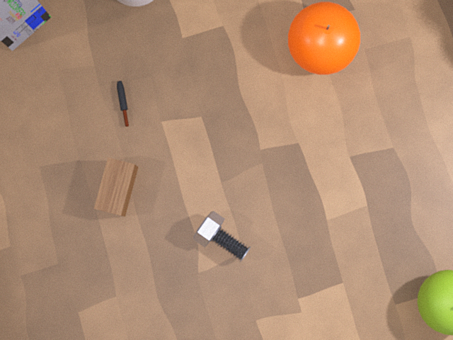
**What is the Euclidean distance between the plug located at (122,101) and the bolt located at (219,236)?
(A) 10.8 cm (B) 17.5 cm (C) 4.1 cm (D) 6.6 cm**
B

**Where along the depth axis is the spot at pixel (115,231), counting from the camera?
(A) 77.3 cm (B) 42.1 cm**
A

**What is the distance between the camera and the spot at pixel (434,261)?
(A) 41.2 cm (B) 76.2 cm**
B

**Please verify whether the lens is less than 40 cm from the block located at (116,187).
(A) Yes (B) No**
B

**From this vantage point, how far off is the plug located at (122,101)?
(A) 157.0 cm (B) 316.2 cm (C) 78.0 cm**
C

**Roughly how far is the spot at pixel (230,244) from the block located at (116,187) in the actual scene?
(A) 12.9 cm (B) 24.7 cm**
A

